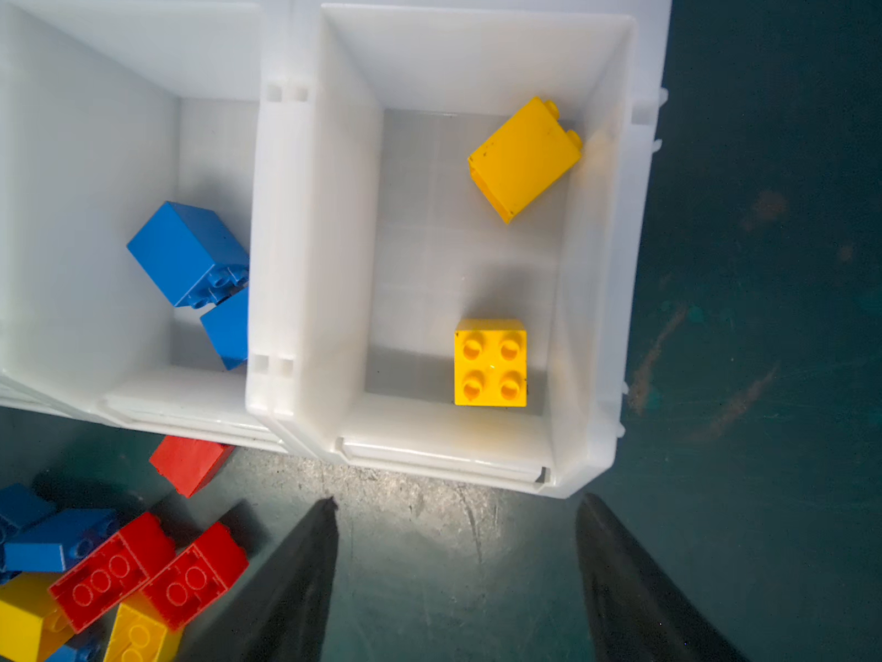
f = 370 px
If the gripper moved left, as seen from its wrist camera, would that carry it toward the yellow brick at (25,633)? yes
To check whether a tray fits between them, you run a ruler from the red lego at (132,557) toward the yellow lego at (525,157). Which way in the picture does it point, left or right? right
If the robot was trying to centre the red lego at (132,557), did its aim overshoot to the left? no
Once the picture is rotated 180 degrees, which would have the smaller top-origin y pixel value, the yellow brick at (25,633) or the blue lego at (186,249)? the yellow brick
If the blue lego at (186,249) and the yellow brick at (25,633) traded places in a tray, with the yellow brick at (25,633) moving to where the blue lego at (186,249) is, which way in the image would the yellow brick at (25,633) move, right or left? right
